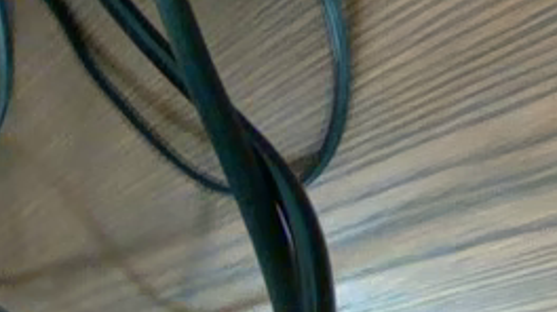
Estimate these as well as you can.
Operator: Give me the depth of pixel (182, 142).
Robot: It's roughly 19.5 centimetres from the lens.
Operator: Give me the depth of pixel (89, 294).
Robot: It's roughly 26.2 centimetres from the lens.
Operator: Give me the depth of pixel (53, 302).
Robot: It's roughly 27.8 centimetres from the lens.
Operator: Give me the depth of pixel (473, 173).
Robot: It's roughly 15.2 centimetres from the lens.
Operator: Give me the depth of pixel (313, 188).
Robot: It's roughly 17.8 centimetres from the lens.
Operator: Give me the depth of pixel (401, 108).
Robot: It's roughly 15.3 centimetres from the lens.
